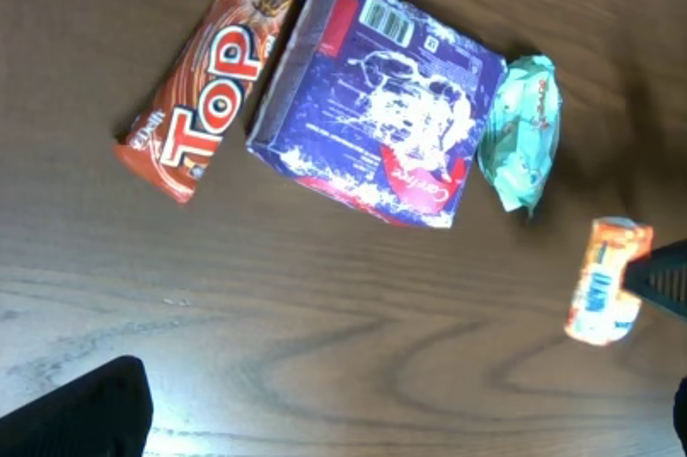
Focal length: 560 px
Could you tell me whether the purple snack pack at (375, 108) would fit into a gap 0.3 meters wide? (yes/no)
Yes
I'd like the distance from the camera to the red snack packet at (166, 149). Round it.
0.30 meters
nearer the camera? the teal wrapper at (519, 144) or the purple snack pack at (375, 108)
The purple snack pack
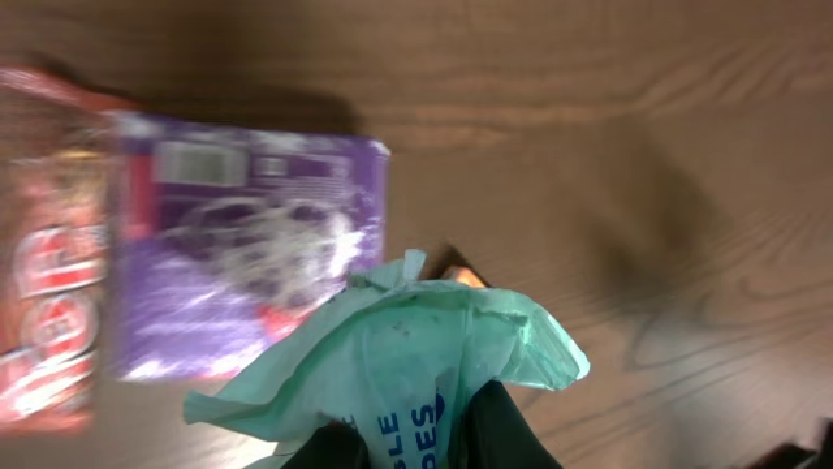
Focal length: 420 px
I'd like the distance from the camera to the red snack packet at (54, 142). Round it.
0.20 meters
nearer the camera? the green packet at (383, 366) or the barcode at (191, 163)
The green packet
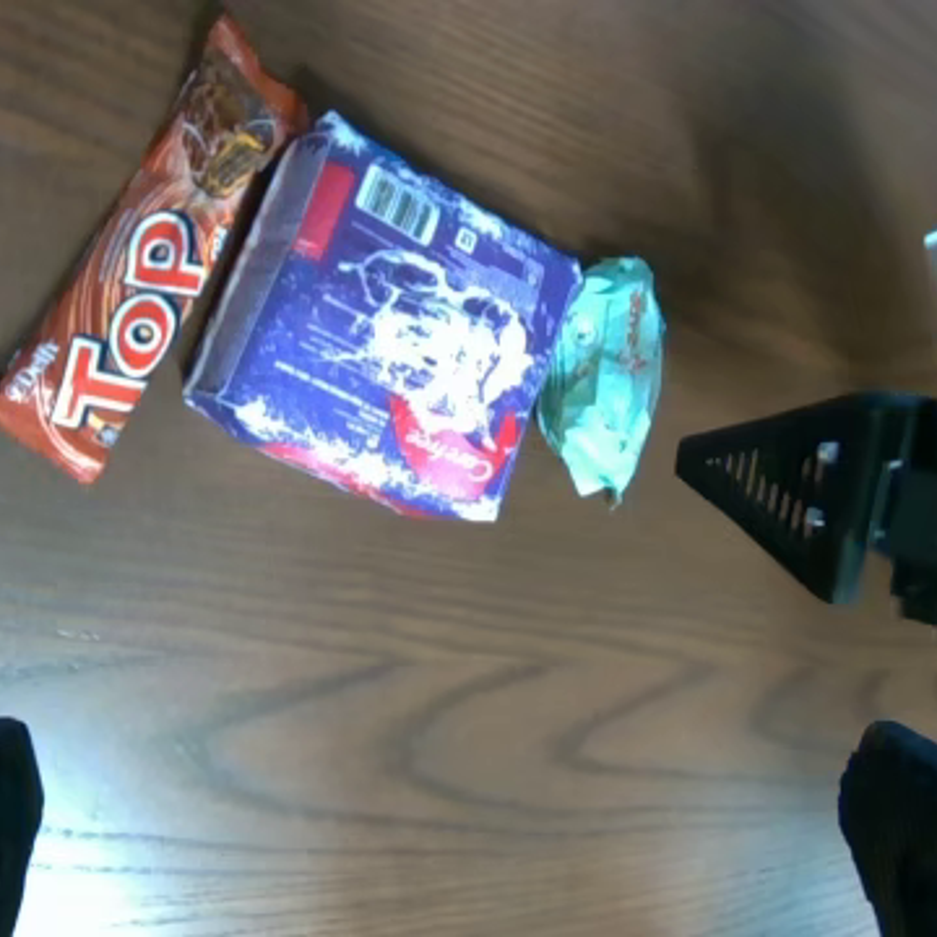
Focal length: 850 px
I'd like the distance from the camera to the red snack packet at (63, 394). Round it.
0.30 meters
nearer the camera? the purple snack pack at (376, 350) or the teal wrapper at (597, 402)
The purple snack pack
